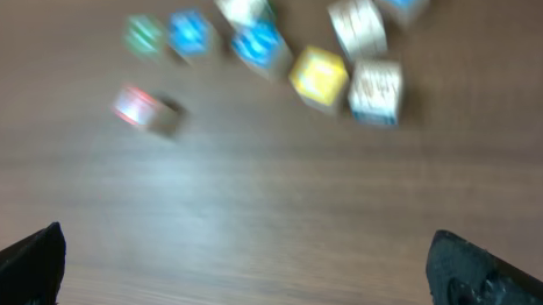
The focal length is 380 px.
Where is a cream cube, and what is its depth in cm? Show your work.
Pixel: (374, 94)
Edges: (350, 90), (401, 94)
Apparent size = √((401 - 350)² + (94 - 90)²) = 51 px
True size ≈ 3.4 cm
Distance = focal length · true size / apparent size = 380 · 3.4 / 51 = 25.3 cm
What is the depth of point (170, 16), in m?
0.395
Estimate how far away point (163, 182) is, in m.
0.338
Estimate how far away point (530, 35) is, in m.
0.261
